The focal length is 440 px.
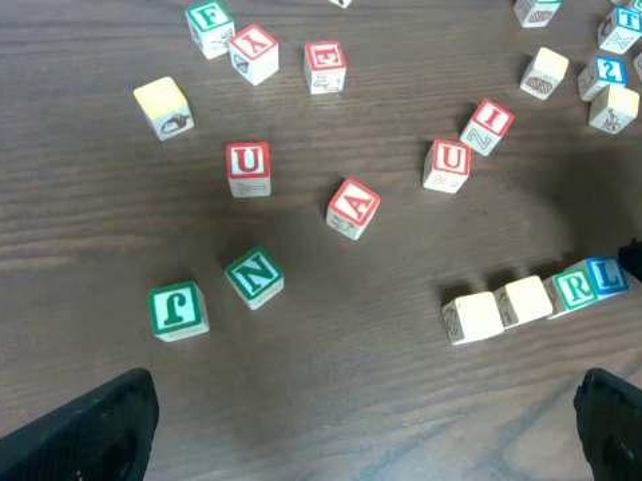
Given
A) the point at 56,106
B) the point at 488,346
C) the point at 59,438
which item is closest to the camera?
the point at 59,438

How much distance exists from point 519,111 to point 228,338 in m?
0.332

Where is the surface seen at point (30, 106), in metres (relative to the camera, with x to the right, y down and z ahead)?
(-0.226, -0.105, 0.360)

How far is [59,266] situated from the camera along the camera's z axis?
12.46 inches

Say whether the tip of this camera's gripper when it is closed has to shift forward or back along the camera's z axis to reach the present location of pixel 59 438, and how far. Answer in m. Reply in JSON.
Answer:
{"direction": "back", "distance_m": 0.023}

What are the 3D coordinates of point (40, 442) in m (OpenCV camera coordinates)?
(-0.041, 0.030, 0.068)

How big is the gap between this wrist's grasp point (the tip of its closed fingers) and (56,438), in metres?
0.055

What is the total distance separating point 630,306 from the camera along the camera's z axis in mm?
338

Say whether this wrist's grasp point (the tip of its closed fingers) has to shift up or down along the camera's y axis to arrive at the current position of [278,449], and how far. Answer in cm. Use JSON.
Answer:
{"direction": "down", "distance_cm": 10.1}

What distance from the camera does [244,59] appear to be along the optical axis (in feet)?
1.175

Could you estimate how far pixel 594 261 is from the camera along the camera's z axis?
0.312 meters

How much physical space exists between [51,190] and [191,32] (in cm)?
17.2

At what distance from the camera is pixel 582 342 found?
1.062 feet

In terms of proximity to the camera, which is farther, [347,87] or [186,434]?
[347,87]

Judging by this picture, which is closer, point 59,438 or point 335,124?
point 59,438

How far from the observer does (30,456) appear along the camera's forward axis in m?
0.066

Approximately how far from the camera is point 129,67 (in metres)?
0.381

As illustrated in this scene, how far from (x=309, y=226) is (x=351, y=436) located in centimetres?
15.4

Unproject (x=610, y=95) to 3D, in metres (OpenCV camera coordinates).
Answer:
(0.271, -0.136, 0.379)

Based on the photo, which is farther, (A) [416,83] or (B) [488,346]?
(A) [416,83]

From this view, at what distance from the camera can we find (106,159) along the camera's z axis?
0.349 m

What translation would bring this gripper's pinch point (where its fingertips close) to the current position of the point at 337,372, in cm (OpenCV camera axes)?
(0.4, 5.8, 20.8)

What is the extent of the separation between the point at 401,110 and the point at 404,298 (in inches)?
6.85

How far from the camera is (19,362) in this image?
0.960 feet

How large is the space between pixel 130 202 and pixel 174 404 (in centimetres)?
15.0

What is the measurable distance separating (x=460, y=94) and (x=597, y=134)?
5.58 inches

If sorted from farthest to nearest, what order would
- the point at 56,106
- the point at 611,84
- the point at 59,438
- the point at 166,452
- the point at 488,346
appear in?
the point at 611,84 → the point at 56,106 → the point at 488,346 → the point at 166,452 → the point at 59,438
